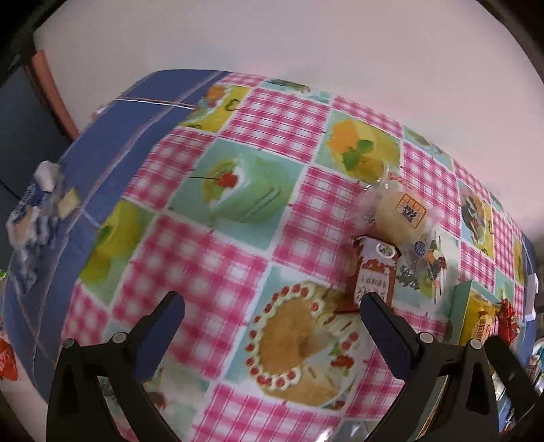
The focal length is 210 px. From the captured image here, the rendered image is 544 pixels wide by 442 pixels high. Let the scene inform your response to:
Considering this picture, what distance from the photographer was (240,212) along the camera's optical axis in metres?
0.202

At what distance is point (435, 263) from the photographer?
0.193m

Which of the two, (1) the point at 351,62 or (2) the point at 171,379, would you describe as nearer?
(2) the point at 171,379

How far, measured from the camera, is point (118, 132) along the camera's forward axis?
0.248 metres

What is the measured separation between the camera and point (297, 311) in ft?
0.560

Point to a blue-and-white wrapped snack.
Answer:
[34, 218]

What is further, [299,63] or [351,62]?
[299,63]

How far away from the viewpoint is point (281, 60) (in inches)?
10.47

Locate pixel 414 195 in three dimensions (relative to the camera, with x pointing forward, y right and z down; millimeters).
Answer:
(167, 140, -37)

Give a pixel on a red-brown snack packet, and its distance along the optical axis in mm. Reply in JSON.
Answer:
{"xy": [372, 273], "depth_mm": 162}

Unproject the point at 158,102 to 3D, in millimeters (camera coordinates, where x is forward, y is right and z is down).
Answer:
(278, -200, -232)

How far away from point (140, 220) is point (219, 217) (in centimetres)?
9.0

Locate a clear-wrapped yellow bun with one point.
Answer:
(403,209)

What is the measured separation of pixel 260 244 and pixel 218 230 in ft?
0.141

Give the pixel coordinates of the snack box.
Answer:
[476,312]

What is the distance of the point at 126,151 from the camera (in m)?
0.231

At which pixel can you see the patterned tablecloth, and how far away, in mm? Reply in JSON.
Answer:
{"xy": [210, 258], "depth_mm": 183}

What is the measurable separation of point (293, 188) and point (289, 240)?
5.9 centimetres

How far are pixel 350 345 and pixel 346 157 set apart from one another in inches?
8.33

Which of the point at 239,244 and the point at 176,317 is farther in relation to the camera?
the point at 239,244

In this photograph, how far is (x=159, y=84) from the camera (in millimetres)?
307

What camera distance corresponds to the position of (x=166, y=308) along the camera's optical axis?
0.280ft
